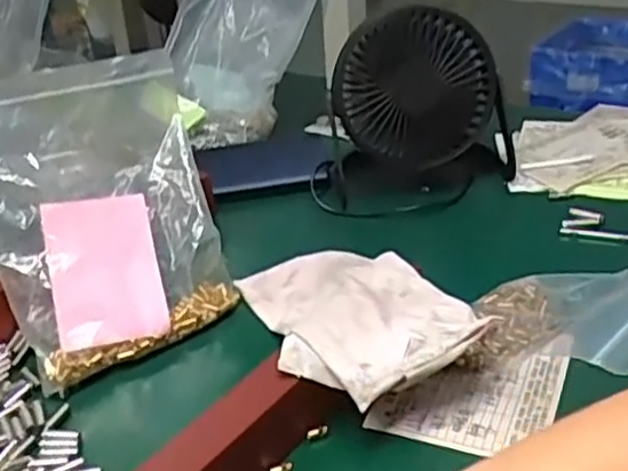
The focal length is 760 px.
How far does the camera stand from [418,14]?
1.912 feet

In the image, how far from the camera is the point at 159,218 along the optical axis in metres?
0.488

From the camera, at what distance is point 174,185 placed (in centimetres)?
49.6

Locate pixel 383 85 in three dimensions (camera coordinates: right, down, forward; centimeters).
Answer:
(5.8, -12.6, 63.5)

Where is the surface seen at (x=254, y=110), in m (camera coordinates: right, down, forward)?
(-0.057, -0.121, 0.728)

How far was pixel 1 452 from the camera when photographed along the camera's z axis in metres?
0.392

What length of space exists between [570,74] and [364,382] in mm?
1869

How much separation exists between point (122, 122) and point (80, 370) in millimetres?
311

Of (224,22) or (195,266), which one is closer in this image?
(195,266)

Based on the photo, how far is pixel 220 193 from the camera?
2.084ft

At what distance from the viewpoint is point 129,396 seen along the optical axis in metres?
0.463

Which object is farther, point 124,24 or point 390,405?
point 124,24

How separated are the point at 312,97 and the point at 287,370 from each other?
0.572 meters

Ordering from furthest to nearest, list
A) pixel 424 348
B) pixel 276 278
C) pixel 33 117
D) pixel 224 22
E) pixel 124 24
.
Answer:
pixel 124 24
pixel 224 22
pixel 276 278
pixel 33 117
pixel 424 348

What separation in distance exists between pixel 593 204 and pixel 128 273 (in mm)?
338

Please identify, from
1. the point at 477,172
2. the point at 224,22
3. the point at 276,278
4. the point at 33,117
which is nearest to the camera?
the point at 33,117

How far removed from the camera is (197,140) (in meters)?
0.681

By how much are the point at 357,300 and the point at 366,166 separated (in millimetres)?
206

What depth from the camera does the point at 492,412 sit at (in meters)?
0.389

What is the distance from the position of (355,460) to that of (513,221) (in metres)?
0.261

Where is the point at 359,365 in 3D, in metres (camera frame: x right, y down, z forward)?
(0.023, 0.064, 0.377)

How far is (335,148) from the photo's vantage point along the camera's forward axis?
62.9 cm

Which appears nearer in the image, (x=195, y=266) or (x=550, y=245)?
(x=195, y=266)
